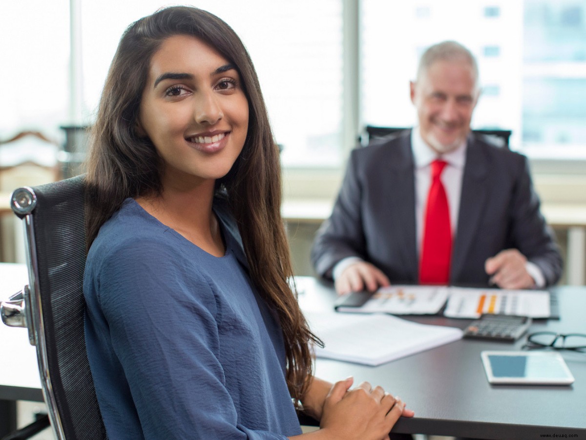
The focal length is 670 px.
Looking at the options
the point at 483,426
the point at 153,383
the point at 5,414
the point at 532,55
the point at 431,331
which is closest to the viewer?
the point at 153,383

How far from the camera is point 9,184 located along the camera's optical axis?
13.2 feet

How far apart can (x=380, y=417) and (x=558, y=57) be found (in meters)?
3.09

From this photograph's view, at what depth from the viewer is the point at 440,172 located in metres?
2.33

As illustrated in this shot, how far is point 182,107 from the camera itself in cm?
100

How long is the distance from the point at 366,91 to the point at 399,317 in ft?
8.12

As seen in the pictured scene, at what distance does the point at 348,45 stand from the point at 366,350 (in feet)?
9.08

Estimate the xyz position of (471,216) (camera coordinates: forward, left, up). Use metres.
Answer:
(2.26, -0.60, 0.01)

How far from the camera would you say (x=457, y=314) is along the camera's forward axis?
62.7 inches

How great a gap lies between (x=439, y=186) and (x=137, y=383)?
1653 millimetres

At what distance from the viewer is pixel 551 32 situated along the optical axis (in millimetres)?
3590

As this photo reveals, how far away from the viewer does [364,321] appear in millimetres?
1536

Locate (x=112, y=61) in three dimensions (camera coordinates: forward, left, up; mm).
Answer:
(1034, 279, 245)

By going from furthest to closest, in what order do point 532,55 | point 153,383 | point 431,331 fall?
1. point 532,55
2. point 431,331
3. point 153,383

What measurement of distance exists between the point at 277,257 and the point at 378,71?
2.78m

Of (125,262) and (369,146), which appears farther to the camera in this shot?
(369,146)

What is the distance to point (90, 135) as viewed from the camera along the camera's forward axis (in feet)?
3.60

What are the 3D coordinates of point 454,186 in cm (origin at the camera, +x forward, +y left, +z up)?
(238, -57, 12)

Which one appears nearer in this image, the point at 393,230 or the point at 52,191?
the point at 52,191

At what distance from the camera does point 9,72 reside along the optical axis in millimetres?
4168

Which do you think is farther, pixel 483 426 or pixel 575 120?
pixel 575 120

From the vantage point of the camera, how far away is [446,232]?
2.28 metres

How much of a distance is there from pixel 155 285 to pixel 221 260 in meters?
0.25
